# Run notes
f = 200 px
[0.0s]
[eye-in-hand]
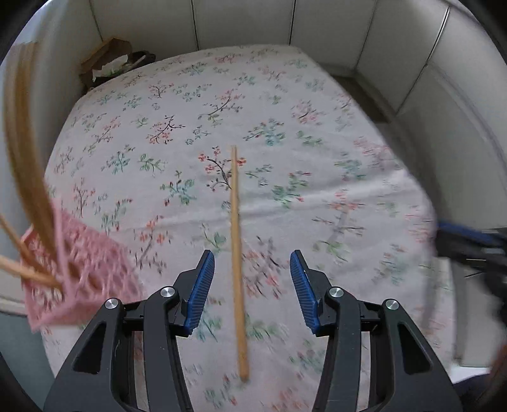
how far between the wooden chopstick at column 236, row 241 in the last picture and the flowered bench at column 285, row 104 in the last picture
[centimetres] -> It's about 20.2 cm.
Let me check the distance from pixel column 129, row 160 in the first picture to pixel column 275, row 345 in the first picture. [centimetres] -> About 26.4 cm, straight-line.
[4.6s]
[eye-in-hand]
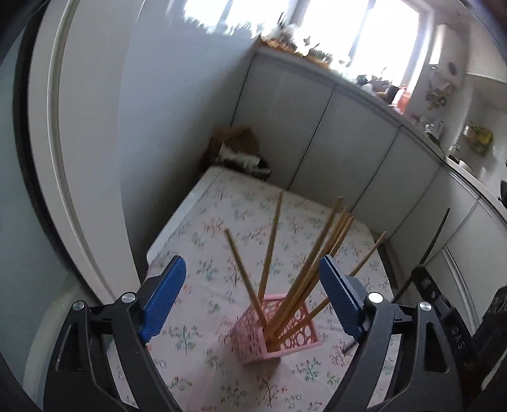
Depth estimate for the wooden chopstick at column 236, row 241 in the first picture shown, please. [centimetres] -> 17.5 cm or so.
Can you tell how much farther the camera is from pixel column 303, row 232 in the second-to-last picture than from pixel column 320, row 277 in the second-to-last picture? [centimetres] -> Roughly 9.1 cm.
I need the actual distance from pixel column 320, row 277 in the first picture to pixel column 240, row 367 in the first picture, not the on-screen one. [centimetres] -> Around 12.0 cm.
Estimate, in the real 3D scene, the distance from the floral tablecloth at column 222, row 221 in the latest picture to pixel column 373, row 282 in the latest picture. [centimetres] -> ~41.8 cm
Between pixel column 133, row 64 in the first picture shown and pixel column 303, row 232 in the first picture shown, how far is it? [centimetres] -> Somewhere around 61.9 cm.
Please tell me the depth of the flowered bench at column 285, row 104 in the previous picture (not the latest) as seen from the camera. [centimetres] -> Depth: 25.0 cm.
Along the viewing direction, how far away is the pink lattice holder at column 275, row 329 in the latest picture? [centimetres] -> That's 21.0 cm.
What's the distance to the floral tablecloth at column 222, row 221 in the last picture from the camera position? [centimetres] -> 42.1 cm, roughly.
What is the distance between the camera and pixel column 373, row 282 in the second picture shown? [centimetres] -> It's about 42.3 cm away.
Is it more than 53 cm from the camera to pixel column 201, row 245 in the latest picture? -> No.
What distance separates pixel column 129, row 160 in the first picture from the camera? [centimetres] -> 20.9 cm from the camera.
